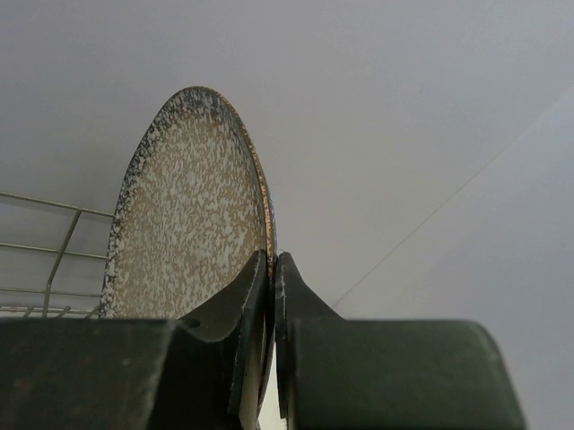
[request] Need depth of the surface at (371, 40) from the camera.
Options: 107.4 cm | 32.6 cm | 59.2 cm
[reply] 32.6 cm
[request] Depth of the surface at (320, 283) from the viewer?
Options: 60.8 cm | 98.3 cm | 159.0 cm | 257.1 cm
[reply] 60.8 cm
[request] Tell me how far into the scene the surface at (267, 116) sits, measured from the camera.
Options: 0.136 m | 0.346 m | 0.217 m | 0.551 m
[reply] 0.346 m
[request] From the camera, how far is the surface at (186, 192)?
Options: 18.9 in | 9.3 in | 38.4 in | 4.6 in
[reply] 9.3 in
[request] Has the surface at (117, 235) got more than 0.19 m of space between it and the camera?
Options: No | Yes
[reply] Yes
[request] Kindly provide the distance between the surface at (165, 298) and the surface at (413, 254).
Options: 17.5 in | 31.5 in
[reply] 17.5 in
